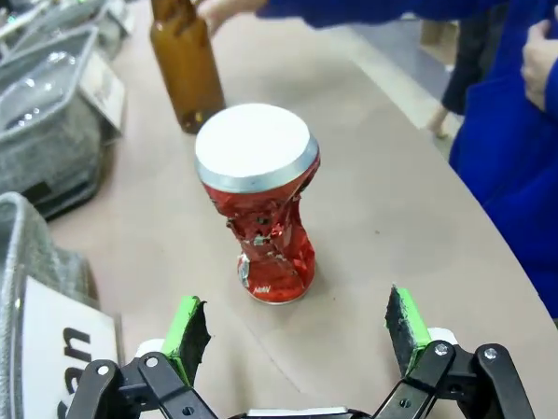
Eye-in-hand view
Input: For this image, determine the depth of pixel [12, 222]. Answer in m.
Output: 0.197
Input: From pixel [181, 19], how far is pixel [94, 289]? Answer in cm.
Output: 23.2
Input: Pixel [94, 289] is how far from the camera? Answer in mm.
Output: 233
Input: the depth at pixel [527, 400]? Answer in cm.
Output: 6.3
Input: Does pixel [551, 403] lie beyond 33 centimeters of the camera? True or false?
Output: False.
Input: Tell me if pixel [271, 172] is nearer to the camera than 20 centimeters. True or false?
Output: True.
